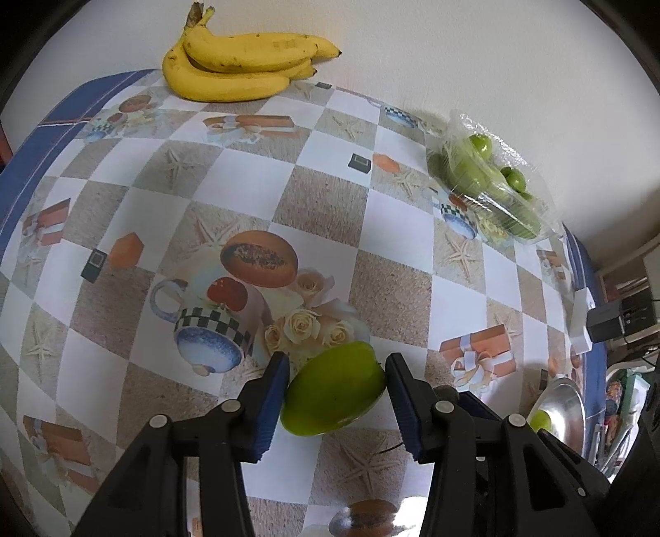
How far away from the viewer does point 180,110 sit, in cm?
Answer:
About 18.7 centimeters.
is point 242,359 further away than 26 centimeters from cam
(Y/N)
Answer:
N.
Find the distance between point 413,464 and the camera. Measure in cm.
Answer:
About 14.4 centimeters.
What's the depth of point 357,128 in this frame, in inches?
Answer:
About 9.4 inches.
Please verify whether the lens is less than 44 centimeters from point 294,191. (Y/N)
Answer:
Y.
